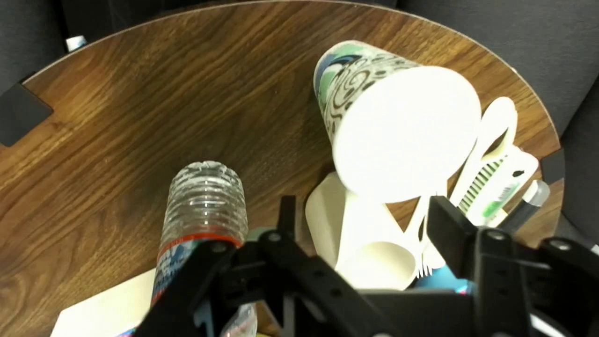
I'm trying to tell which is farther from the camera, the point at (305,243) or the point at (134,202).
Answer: The point at (305,243).
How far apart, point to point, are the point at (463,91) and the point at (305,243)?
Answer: Approximately 0.262 m.
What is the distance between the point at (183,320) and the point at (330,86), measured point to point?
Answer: Approximately 0.178 m.
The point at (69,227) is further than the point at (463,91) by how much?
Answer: Approximately 0.141 m.
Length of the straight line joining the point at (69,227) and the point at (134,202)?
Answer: Approximately 0.066 m.
